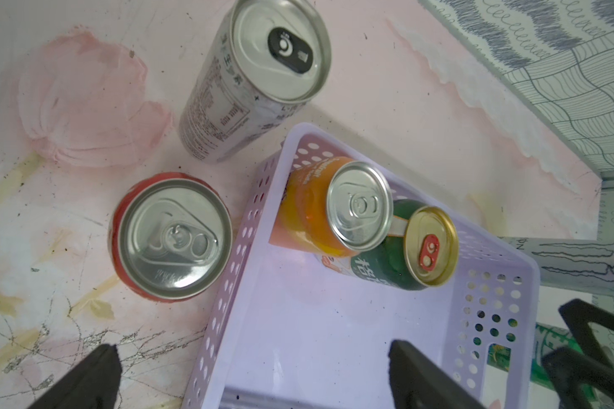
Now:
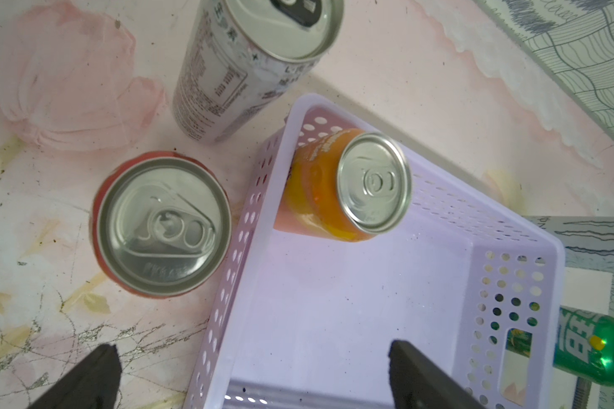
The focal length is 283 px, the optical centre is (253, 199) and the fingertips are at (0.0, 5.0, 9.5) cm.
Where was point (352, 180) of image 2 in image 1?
[340, 203]
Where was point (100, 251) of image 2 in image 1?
[118, 256]
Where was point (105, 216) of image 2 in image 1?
[125, 227]
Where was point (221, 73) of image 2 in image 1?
[227, 108]
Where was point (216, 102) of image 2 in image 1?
[221, 130]
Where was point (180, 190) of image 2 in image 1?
[189, 206]
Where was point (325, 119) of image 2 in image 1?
[317, 145]
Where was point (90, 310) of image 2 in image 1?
[95, 316]
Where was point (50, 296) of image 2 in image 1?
[59, 301]
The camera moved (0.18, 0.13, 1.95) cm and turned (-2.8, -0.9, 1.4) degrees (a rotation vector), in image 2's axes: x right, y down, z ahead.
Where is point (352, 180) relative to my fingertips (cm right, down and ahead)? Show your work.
Same point in image 1: (340, 203)
Lens distortion: small
With the camera's turn undone = (340, 203) rotated by (2.8, 0.9, -1.4) degrees = (345, 187)
Parallax in x = 345 - 352 = -7 px, too small to triangulate
Depth ≈ 15.6 cm
Right of the camera = (x - centre x) * depth / focal length = (352 - 253) * 15.6 / 283 = 5.5 cm
Down from the camera = (y - centre y) * depth / focal length = (180 - 199) * 15.6 / 283 = -1.0 cm
From the fingertips = (right, down, depth) - fingertips = (5.5, -1.0, 15.6) - (0.0, 5.0, 9.5) = (5.5, -6.0, 6.1) cm
Would closing now pinch that exact spot? no
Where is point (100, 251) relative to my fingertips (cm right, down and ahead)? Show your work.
Same point in image 1: (118, 256)
Lens distortion: small
With the camera's turn undone = (118, 256) rotated by (2.8, 0.9, -1.4) degrees = (126, 245)
Parallax in x = 126 - 100 = 26 px
Pixels from centre = 126 - 253 = -127 px
Depth = (focal length * move right - pixels from centre * move ahead) / parallax = (283 * 0.18 - (-127) * 1.95) / 26 = (50.94 - (-247.65)) / 26 = 298.59 / 26 = 11.5 cm
Right of the camera = (x - centre x) * depth / focal length = (100 - 253) * 11.5 / 283 = -6.2 cm
Down from the camera = (y - centre y) * depth / focal length = (251 - 199) * 11.5 / 283 = 2.1 cm
From the fingertips = (right, down, depth) - fingertips = (-6.2, 2.1, 11.5) - (0.0, 5.0, 9.5) = (-6.2, -2.9, 2.0) cm
Would closing now pinch that exact spot? no
